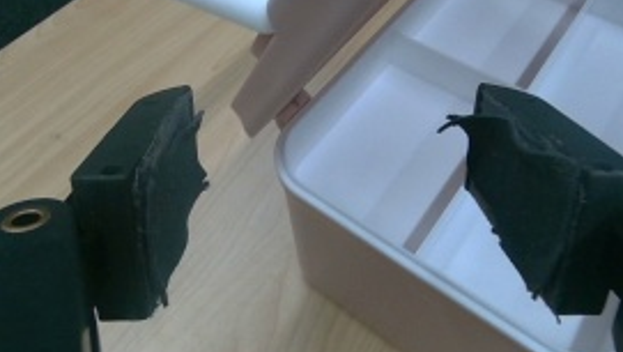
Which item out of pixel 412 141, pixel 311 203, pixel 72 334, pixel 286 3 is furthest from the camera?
pixel 412 141

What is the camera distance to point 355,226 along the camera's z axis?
0.202m

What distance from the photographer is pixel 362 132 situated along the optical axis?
25.6cm

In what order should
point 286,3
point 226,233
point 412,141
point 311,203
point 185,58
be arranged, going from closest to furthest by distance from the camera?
point 286,3 < point 311,203 < point 412,141 < point 226,233 < point 185,58

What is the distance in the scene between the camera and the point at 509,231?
0.310 ft

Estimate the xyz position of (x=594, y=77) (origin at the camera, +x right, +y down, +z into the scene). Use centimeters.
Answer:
(15.4, -5.4, 27.1)

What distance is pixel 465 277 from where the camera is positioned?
0.706 feet

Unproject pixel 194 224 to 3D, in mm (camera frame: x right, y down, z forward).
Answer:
(-81, 33, 348)

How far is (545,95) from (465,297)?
0.133 metres

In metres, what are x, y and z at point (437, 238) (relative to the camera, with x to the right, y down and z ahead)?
(0.054, 0.026, 0.219)

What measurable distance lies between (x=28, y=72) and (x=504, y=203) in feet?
1.482

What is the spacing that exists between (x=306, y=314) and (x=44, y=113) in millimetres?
273

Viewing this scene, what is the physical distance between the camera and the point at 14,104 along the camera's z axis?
1.349ft

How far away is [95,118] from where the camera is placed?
401mm

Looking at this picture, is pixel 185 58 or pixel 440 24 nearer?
pixel 440 24

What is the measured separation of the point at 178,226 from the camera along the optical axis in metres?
0.093

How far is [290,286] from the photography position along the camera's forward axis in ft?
1.063

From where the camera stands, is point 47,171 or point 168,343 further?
point 47,171

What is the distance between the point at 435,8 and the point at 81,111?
0.291 m

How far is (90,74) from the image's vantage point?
42.7cm

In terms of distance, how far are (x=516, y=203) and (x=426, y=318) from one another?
0.483ft

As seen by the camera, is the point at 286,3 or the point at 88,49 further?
the point at 88,49

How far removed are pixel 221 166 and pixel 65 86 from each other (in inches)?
6.62
